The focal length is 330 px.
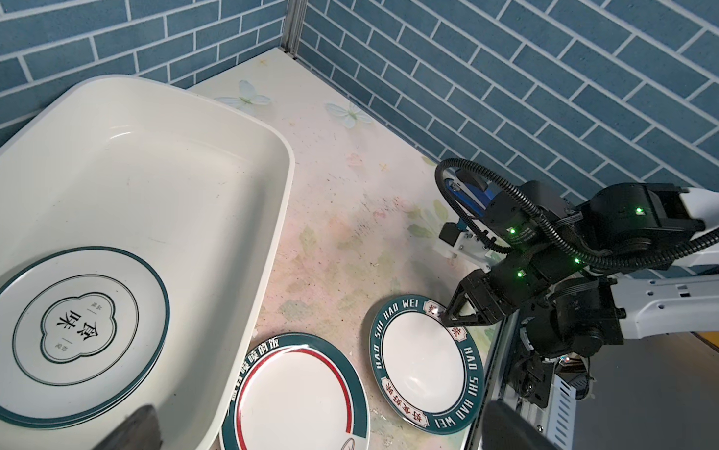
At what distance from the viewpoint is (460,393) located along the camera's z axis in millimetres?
497

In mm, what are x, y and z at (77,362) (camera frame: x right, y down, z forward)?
(-299, 135, 312)

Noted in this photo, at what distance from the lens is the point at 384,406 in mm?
446

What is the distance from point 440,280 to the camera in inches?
23.58

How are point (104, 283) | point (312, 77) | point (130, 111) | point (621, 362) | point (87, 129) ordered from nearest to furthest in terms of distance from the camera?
point (104, 283) < point (87, 129) < point (130, 111) < point (621, 362) < point (312, 77)

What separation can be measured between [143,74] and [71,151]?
7.37 inches

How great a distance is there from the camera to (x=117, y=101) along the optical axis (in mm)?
451

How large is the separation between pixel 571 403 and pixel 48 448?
2.280 feet

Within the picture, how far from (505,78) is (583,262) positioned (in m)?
0.436

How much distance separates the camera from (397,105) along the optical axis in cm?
82.5

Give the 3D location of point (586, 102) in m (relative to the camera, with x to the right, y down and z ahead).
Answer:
(0.403, -0.207, 0.657)

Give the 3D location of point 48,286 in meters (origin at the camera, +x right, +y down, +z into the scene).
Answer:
(-0.358, 0.065, 0.334)

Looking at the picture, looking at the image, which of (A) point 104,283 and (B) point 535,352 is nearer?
(A) point 104,283

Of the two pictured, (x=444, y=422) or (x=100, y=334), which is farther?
(x=444, y=422)

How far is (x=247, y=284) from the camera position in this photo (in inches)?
16.87

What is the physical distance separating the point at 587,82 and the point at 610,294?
36.6 cm

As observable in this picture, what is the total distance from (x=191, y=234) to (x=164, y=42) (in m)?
0.327

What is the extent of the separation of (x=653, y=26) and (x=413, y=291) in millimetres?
525

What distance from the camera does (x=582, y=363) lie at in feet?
1.966

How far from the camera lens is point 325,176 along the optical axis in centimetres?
62.6

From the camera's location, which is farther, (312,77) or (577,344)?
(312,77)

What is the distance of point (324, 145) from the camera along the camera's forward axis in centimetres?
67.1

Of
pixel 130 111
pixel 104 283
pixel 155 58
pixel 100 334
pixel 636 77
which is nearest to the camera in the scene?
pixel 100 334
